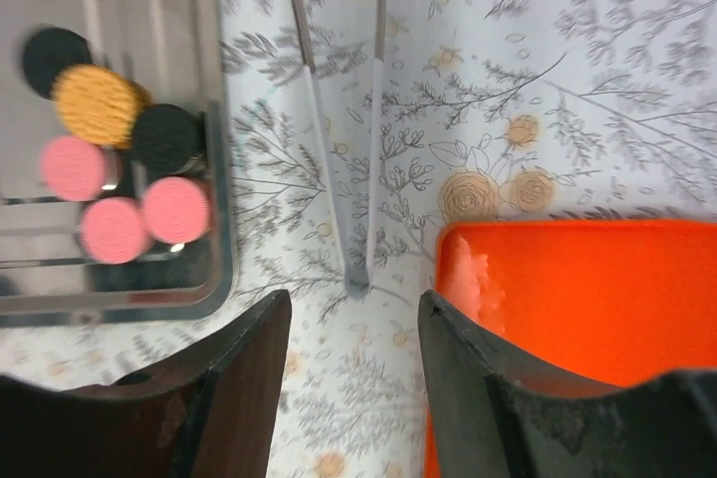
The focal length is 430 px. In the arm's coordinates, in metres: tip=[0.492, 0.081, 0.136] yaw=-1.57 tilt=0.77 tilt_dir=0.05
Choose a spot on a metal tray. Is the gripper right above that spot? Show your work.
Metal tray: pixel (3, 229)
Spot straight below the gripper: (364, 249)
Gap right in the image ≈ -0.254 m
Gap up in the image ≈ 0.014 m
Image right, in the arm's axes = (cos(yaw), sin(yaw)) = (cos(-1.57), sin(-1.57)) = (0.001, -1.000)
Image up, in the arm's axes = (-sin(yaw), cos(yaw)) = (1.000, 0.001)
Move = gap right × image right + gap up × image up = -0.254 × (0.001, -1.000) + 0.014 × (1.000, 0.001) = (0.014, 0.254) m
Goal = tip + move = (0.492, 0.081) + (0.014, 0.254) = (0.506, 0.335) m
Distance to move = √(0.014² + 0.254²) = 0.254 m
Lined up (within 0.02 m)? 0.254 ≥ 0.02, so no
